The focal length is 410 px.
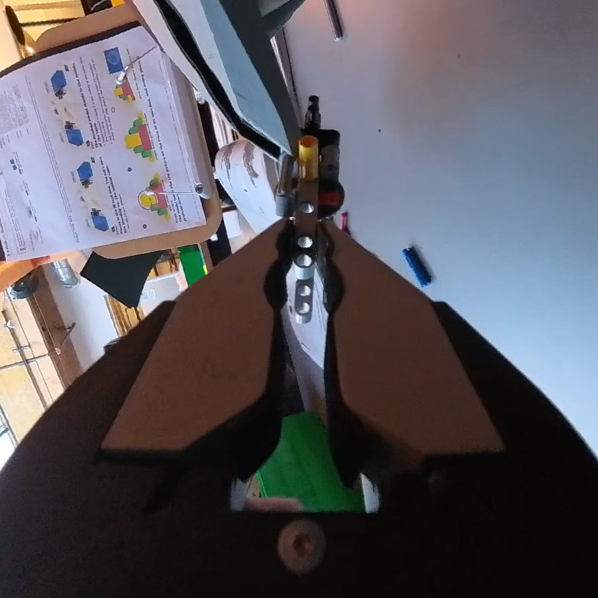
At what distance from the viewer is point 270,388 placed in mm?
76

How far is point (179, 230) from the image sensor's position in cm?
61.4

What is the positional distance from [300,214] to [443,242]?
0.294 feet

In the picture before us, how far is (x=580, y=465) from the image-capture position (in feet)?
0.210

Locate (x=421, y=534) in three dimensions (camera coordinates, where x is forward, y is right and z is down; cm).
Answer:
(5.4, 1.5, 2.9)

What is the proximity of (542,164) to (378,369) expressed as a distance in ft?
0.341

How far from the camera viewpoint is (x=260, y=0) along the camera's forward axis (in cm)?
12.2

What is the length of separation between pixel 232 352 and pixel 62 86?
26.99 inches

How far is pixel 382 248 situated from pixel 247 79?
15.6 centimetres

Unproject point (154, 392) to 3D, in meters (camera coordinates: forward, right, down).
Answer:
(0.076, -0.026, 0.016)

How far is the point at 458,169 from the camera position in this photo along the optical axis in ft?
0.562

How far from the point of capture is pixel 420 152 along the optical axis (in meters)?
0.193

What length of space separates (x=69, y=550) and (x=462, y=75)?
18.1 centimetres

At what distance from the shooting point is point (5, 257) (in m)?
0.762

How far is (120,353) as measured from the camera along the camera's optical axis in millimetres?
83

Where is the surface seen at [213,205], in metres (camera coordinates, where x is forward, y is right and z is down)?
(0.591, -0.125, -0.140)

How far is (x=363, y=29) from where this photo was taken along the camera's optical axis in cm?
20.6

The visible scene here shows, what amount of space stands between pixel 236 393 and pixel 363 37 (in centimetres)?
21.2
